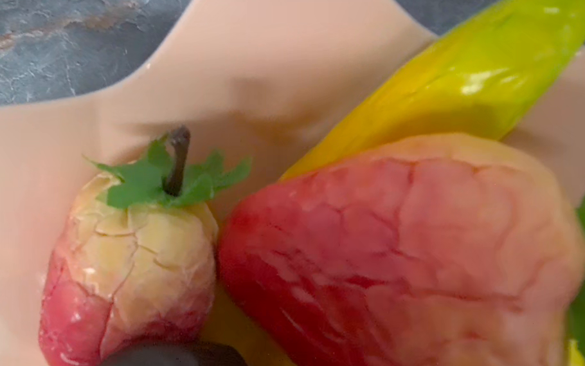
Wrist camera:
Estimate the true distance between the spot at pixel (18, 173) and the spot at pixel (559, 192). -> around 5.0 inches
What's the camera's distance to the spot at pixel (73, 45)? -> around 6.9 inches
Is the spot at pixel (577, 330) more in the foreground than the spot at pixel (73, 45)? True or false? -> true
